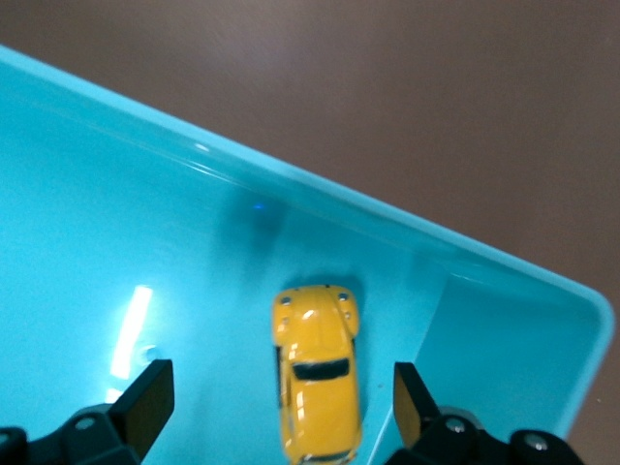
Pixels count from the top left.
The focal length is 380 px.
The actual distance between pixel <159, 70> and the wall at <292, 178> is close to 13.3 cm.
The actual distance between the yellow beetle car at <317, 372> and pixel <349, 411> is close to 2.9 cm.
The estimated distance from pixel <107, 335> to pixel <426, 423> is 18.7 cm.
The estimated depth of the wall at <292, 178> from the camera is 12.6 cm.
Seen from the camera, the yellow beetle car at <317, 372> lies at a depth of 20.2 cm.
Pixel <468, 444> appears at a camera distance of 9.8 cm.
